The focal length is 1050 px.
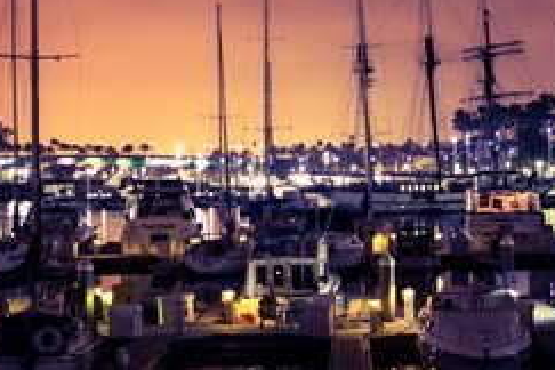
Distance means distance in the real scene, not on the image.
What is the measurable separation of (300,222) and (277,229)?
547cm

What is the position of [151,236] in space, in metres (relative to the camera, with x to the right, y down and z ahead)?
(-7.94, 3.24, 66.41)

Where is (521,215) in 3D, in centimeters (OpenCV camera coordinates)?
(1545, 194, 6718)

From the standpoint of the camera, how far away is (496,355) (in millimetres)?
28402

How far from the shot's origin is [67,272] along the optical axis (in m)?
55.9

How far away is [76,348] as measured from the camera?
2741cm

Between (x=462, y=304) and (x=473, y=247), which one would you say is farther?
(x=473, y=247)

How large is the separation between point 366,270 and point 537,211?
16869mm

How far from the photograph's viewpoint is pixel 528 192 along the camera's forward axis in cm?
7046

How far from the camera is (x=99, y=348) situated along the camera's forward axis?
1130 inches

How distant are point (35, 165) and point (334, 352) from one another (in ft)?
35.1

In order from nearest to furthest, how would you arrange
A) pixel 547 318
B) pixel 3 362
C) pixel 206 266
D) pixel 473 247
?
pixel 3 362 < pixel 547 318 < pixel 206 266 < pixel 473 247

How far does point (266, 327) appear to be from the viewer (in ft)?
115

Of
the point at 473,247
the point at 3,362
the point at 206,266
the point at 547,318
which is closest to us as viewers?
the point at 3,362

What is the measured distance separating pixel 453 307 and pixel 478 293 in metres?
0.93

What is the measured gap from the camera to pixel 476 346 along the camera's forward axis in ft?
92.9

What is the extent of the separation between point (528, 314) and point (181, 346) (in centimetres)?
1131

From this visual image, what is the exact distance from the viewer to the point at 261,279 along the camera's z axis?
39.0 meters

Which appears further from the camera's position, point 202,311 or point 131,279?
point 131,279

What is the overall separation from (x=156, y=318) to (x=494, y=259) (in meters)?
29.6

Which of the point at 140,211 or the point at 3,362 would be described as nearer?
the point at 3,362

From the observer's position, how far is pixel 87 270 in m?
38.3

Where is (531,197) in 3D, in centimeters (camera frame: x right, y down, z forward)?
(1657, 81, 6941)
